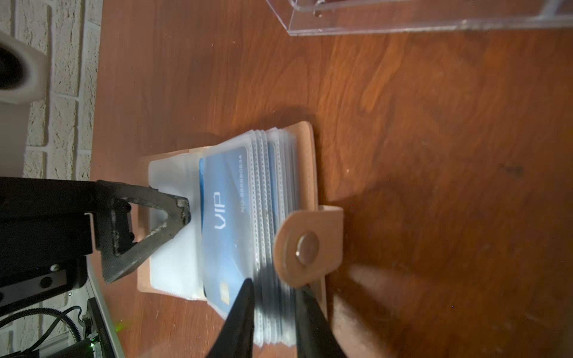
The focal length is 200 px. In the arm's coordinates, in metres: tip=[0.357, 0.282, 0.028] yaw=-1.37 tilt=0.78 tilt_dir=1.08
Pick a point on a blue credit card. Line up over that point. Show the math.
Blue credit card: pixel (223, 217)
Where the gripper would land: (277, 290)
Offset right in the image ≈ -0.031 m
Offset up in the image ≈ 0.030 m
Image right, in the arm's axes = (cos(yaw), sin(yaw)) = (cos(-1.37), sin(-1.37)) = (0.199, -0.980)
Image up, in the arm's axes = (-sin(yaw), cos(yaw)) = (0.980, 0.199)
Move = offset right × image right + offset up × image up = -0.031 × (0.199, -0.980) + 0.030 × (0.980, 0.199) = (0.023, 0.036) m
Goal = tip + move = (0.357, 0.282) + (0.023, 0.036) = (0.380, 0.318) m
Length of the move = √(0.023² + 0.036²) = 0.043 m
Lined up to begin with (within 0.02 m)? 0.043 ≥ 0.02, so no
